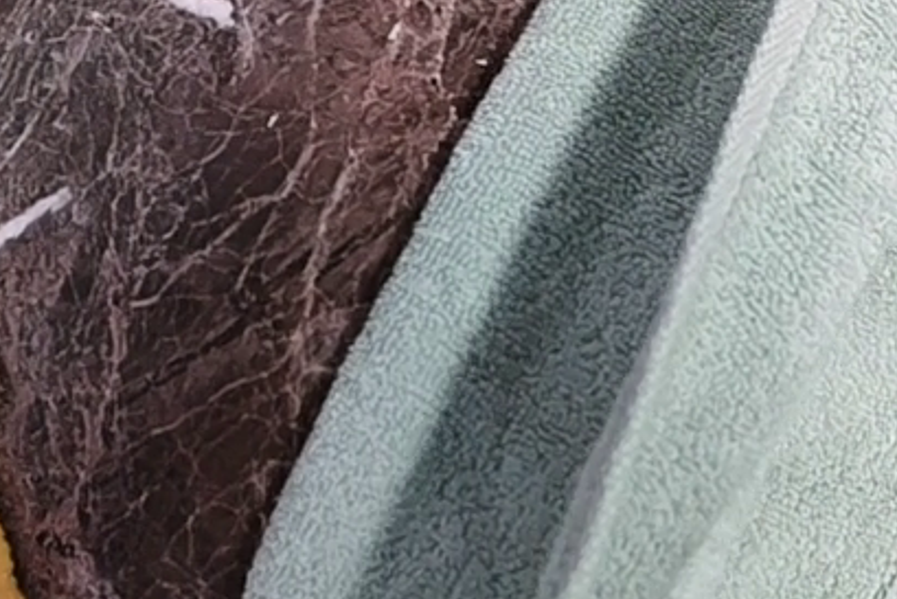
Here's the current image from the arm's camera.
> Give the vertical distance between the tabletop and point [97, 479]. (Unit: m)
0.00 m
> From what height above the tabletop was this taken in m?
0.14 m
